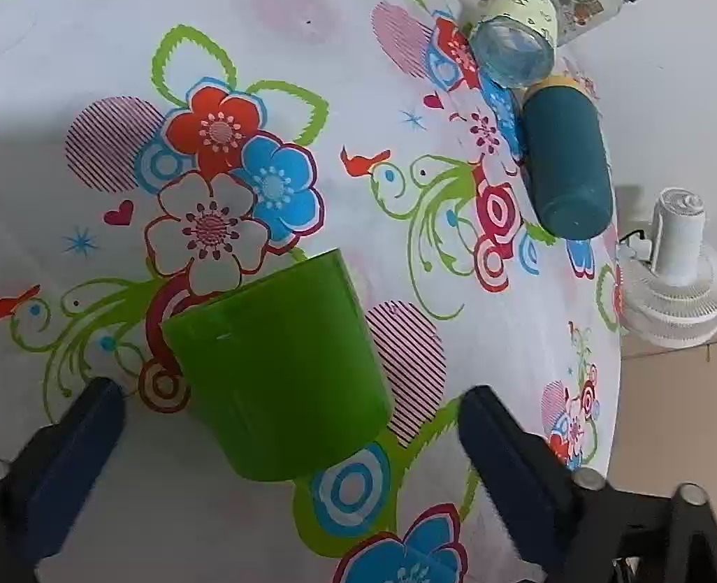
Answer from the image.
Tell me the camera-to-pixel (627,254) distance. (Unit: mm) about 686 millimeters
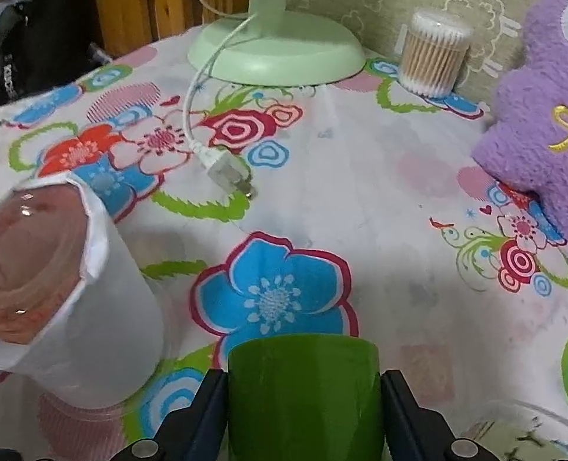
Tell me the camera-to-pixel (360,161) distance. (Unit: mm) about 231 millimeters
